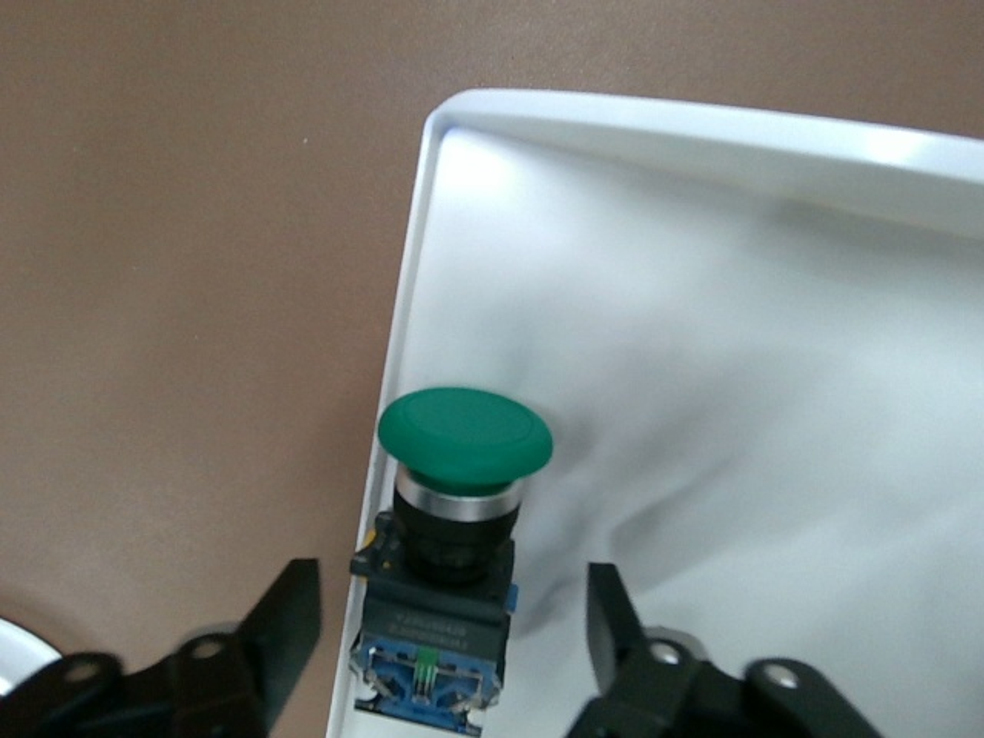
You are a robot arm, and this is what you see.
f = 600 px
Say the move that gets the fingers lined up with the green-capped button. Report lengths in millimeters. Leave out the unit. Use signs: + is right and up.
4, 50
